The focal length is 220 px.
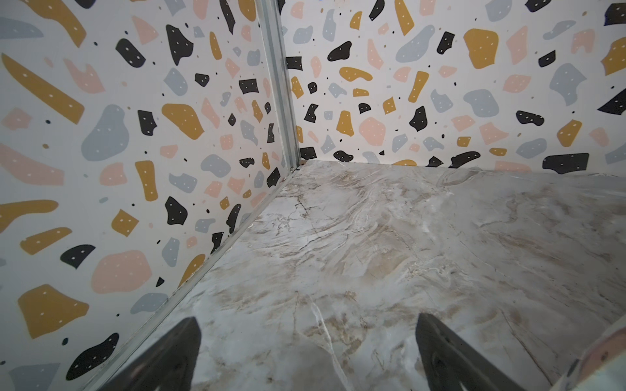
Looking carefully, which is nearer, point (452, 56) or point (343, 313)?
point (343, 313)

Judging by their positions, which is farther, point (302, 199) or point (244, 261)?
point (302, 199)

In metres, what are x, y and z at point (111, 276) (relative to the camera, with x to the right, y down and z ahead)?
(-0.237, 0.078, 0.261)

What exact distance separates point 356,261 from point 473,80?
364 mm

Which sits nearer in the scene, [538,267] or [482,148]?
[538,267]

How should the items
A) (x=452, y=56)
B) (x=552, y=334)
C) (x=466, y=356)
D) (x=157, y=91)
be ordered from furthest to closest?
(x=452, y=56) > (x=157, y=91) > (x=552, y=334) > (x=466, y=356)

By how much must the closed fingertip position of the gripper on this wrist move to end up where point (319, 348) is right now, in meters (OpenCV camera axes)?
(0.010, 0.071, 0.107)

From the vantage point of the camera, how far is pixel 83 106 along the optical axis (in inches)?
8.87

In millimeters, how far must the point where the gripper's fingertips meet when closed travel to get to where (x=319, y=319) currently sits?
141

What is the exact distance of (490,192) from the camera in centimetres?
35.0

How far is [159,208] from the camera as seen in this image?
304 mm

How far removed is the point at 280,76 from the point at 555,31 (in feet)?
1.47

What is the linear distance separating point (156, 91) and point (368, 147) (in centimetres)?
40.5

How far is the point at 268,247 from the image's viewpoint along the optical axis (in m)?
0.32

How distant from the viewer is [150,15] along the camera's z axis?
0.889 feet

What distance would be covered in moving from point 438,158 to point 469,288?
1.015 feet

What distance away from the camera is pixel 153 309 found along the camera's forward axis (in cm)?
30.9

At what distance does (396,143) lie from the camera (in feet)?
1.57

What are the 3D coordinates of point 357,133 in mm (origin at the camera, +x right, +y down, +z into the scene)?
(110, -156, 502)

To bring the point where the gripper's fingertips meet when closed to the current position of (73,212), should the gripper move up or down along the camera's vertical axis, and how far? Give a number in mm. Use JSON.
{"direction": "up", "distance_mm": 46}

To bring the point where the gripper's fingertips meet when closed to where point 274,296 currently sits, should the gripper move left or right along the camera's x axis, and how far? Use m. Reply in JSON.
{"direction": "left", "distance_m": 0.040}

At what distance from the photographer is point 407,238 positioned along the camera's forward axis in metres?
0.29

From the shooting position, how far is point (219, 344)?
216 mm

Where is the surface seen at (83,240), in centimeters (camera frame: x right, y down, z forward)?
(-24.4, 3.4, 23.6)

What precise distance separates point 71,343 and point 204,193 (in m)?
0.22

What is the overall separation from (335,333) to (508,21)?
476 mm

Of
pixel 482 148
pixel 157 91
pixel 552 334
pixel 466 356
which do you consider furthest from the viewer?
pixel 482 148
